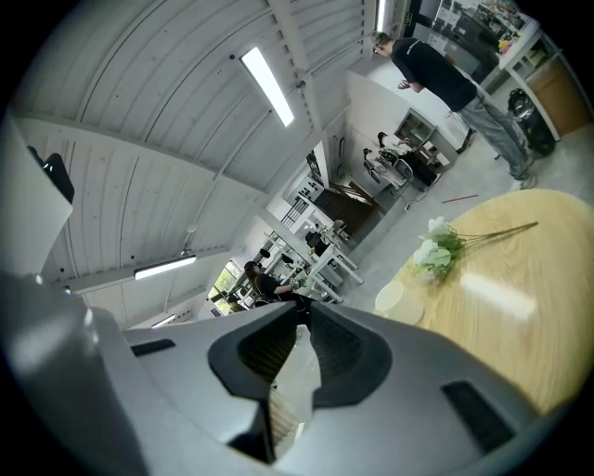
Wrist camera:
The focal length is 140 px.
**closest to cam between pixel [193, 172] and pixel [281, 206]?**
It looks like pixel [193, 172] is nearer.

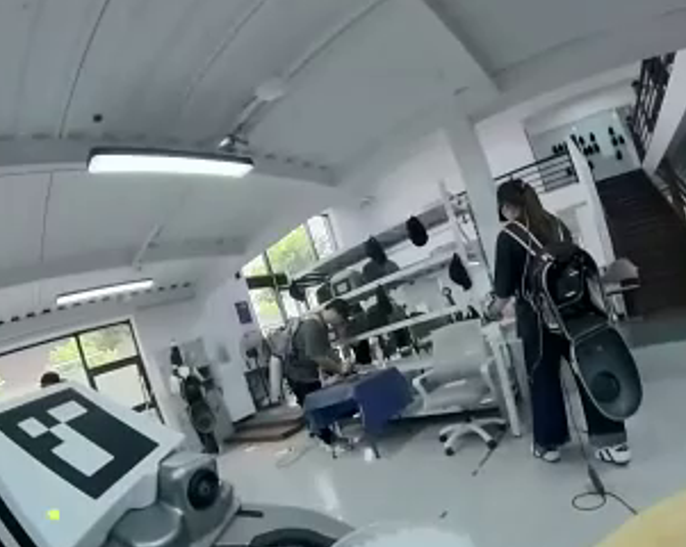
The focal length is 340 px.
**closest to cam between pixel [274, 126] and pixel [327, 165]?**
It looks like pixel [274, 126] is nearer.

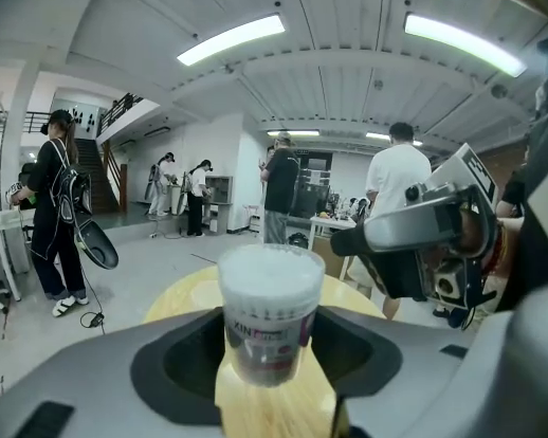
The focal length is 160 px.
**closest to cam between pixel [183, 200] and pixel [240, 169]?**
It looks like pixel [183, 200] is nearer.

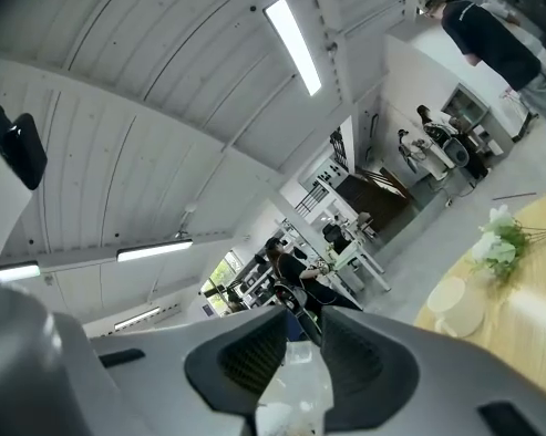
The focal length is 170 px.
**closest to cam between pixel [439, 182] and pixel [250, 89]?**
It looks like pixel [250, 89] is nearer.

